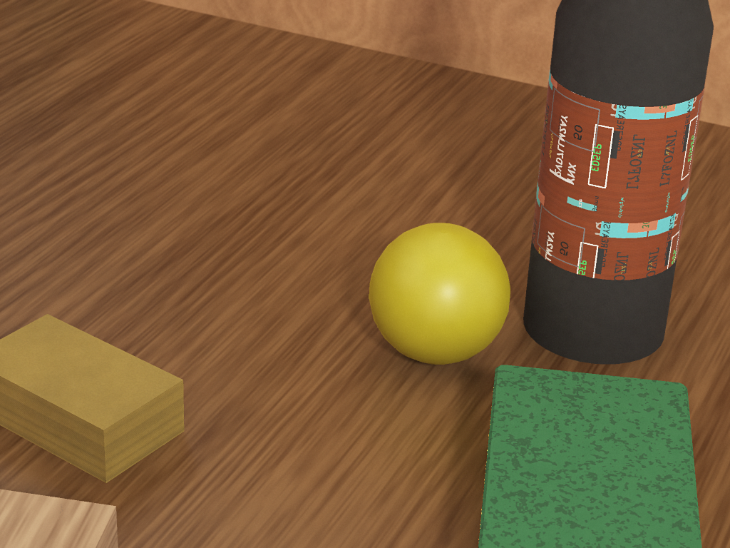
Give me the range from the camera to the block at column 85, row 398. I need it in centimeters. Roughly is fine.
Answer:
Approximately 58cm.
How far from the camera would you say the ball at column 439, row 293 is (centimeters)? Roughly is fine.
Answer:
Approximately 62cm.
Camera distance of the point at column 500, row 317 (centimeters)? Roughly is fine.
Answer:
Approximately 63cm.
Distance between the block at column 85, row 398 and the ball at column 439, row 293 please
I need it in centimeters. Roughly is fine.
Answer:
Approximately 14cm.
Estimate the distance from the camera to the point at column 549, row 96. I need it in centimeters. Roughly is fine.
Answer:
Approximately 63cm.
